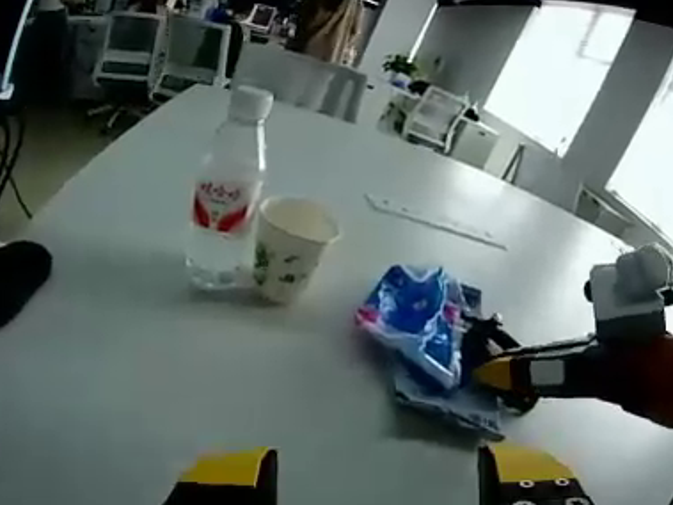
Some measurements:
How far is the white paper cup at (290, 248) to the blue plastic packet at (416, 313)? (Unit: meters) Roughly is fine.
around 0.14 m
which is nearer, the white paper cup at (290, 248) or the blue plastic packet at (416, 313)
the white paper cup
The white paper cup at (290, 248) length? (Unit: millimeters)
around 93 mm
